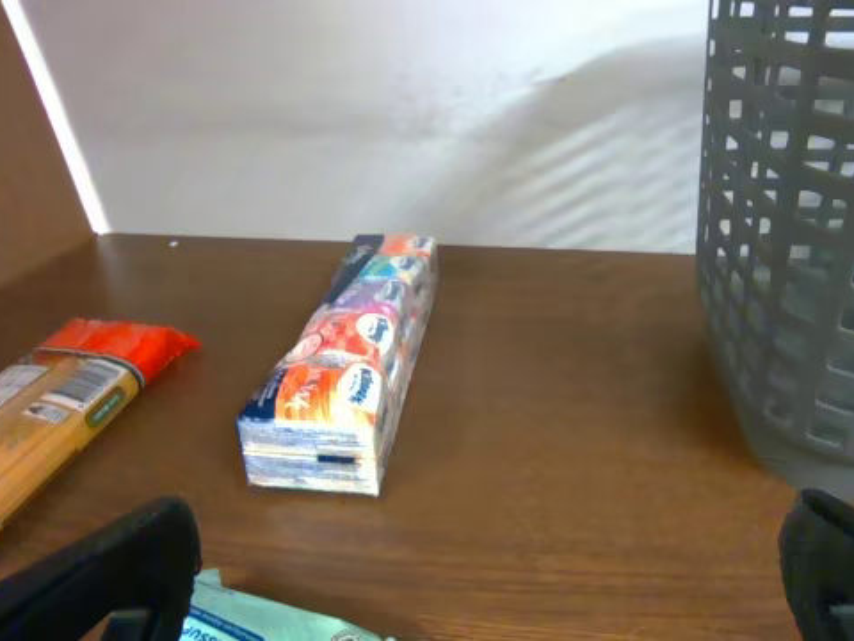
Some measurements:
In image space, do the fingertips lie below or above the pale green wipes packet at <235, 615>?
above

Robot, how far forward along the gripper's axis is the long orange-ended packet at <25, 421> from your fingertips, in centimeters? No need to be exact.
20cm

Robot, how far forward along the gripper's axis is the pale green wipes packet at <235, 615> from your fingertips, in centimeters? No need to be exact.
8cm

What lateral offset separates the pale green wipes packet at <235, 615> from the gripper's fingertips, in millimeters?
left: 107mm

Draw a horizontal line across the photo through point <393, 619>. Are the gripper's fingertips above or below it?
above

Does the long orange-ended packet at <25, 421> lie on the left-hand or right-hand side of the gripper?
left

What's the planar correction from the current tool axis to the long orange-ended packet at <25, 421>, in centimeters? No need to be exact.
left: 28cm / down: 13cm

